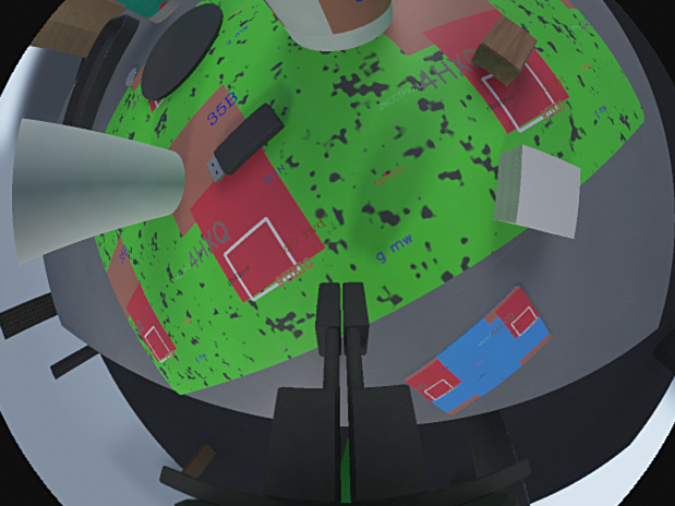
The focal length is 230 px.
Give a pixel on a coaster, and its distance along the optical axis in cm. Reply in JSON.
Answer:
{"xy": [182, 53], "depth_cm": 10.5}

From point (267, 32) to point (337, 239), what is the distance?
0.14 metres

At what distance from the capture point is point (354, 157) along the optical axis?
103 millimetres

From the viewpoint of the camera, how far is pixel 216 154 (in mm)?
110

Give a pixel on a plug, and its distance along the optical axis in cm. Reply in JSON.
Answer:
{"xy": [244, 142], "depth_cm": 10.5}

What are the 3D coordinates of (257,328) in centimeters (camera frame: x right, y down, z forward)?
(-5.0, 4.8, 13.6)

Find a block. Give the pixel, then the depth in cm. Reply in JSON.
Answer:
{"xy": [538, 191], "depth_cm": 6.7}

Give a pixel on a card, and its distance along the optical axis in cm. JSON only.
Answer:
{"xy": [482, 354], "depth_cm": 10.8}

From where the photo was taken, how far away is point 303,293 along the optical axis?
12.3 centimetres

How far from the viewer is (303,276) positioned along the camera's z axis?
0.12m

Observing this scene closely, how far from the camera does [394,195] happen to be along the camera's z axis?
0.10 m

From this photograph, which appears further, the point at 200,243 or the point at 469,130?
the point at 200,243

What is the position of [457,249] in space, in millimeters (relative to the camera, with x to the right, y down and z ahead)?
(57, -2, 101)

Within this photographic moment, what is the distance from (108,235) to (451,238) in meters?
0.31

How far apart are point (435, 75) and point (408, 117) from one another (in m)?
0.03

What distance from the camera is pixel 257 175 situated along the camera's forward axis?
0.12 metres

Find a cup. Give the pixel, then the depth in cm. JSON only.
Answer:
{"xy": [108, 189], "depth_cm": 7.0}

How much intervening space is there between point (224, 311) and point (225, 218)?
0.06m

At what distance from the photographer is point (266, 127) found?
101 mm

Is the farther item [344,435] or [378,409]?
[344,435]

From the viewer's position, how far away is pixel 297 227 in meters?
0.12
